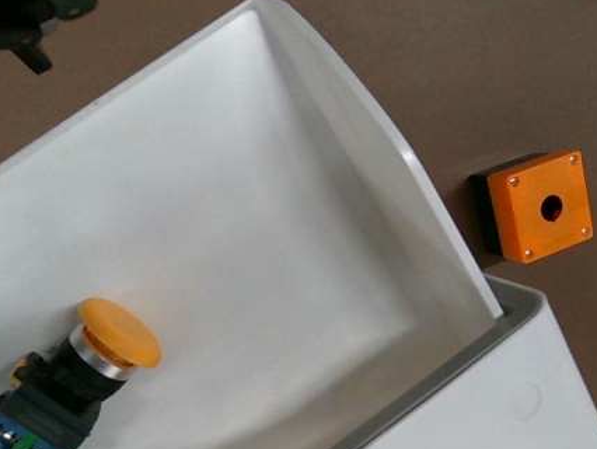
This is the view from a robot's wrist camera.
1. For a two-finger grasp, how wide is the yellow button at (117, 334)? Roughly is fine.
A grasp on the yellow button at (117, 334) requires a jaw opening of about 23 millimeters.
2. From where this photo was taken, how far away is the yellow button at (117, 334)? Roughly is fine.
By my estimate, the yellow button at (117, 334) is 234 millimeters from the camera.
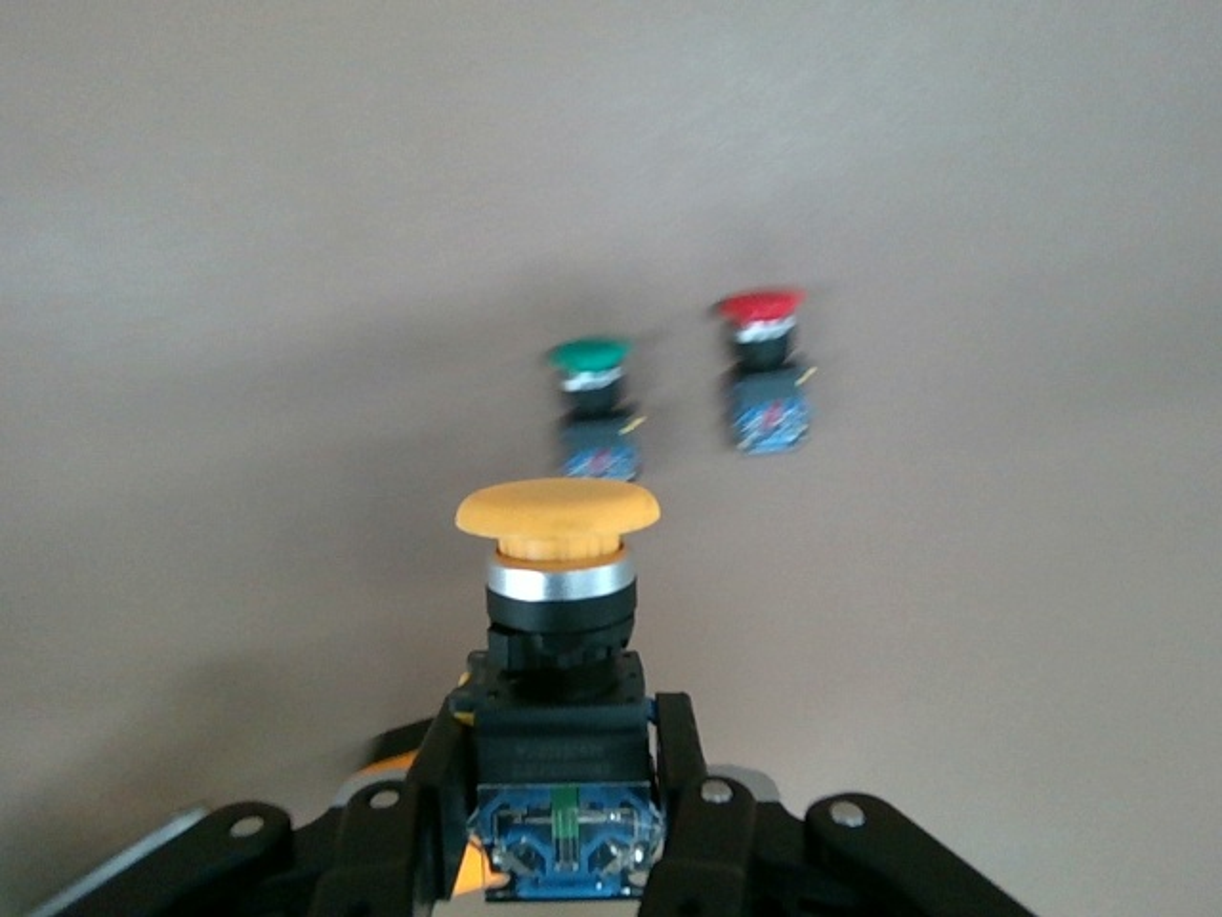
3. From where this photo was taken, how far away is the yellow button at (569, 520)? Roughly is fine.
By my estimate, the yellow button at (569, 520) is 137 millimeters from the camera.
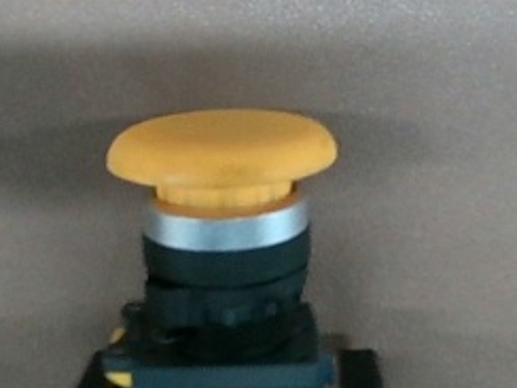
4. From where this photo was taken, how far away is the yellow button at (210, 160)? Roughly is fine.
By my estimate, the yellow button at (210, 160) is 138 millimeters from the camera.
